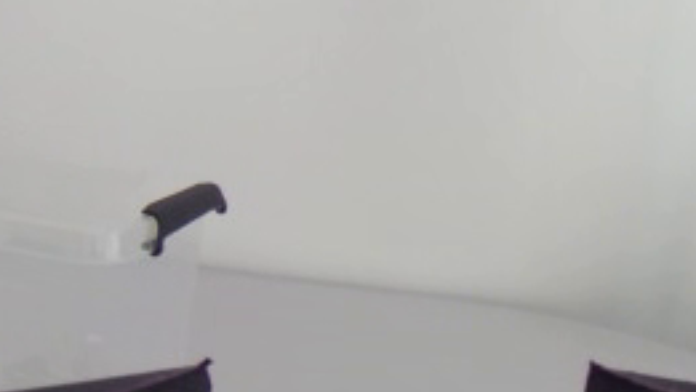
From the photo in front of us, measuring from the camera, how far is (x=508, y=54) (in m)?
0.751

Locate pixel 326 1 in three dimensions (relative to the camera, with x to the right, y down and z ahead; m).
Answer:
(-0.030, -0.248, 0.746)

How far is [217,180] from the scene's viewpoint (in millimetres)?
791

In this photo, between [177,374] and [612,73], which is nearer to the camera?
[177,374]

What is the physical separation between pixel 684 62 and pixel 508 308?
1.398 feet

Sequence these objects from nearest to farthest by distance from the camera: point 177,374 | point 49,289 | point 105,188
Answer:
1. point 177,374
2. point 49,289
3. point 105,188

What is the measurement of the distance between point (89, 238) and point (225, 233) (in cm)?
54.0

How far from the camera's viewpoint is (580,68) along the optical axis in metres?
0.750

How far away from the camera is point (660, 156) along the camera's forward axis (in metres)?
0.767

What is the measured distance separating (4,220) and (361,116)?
21.61 inches

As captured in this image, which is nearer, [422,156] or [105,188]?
[105,188]

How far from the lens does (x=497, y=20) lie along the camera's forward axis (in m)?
0.743

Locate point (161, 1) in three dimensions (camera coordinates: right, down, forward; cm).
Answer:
(-25.0, -25.8, 75.1)

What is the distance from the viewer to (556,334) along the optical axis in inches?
27.11

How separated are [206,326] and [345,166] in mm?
287

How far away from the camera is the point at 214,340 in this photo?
1.890ft

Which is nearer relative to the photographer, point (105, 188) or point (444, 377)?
point (105, 188)

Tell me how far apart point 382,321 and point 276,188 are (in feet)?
0.759

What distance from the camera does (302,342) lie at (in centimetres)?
59.7

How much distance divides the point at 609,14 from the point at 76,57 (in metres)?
0.725

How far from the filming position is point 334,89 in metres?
0.767

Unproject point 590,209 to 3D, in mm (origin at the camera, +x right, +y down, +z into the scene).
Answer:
(331, 16, 784)

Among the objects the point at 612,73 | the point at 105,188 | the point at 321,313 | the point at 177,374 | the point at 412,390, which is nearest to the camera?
the point at 177,374
